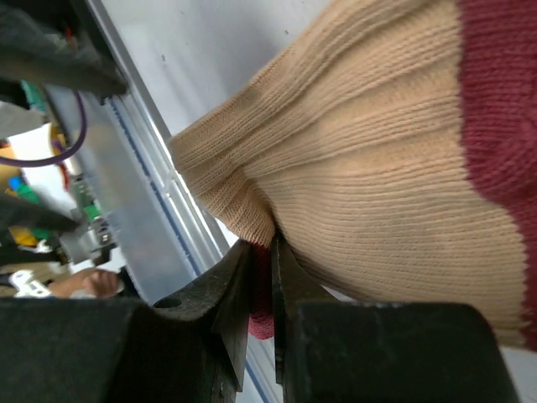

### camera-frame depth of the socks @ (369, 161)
90 mm

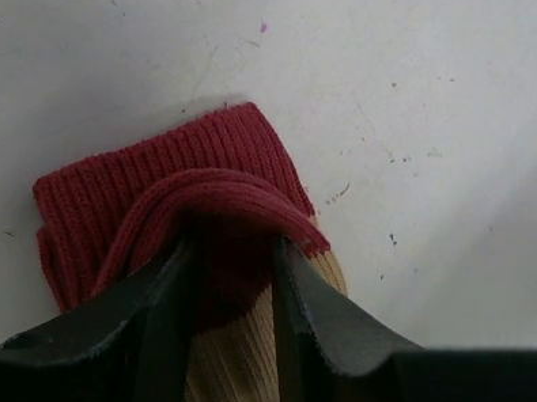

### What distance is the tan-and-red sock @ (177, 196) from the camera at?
136 mm

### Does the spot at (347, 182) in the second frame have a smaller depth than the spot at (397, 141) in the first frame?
no

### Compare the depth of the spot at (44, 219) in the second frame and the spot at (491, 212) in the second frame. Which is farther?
the spot at (491, 212) in the second frame

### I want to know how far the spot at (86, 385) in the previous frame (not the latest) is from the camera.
31 mm

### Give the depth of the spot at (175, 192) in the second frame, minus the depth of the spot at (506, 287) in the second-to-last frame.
57 mm

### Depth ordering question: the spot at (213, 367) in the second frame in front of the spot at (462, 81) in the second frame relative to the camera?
yes

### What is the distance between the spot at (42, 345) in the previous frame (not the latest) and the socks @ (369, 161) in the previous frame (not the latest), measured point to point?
80 mm

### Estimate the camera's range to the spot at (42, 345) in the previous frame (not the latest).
32 mm

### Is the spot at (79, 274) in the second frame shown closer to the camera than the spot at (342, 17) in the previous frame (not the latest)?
no

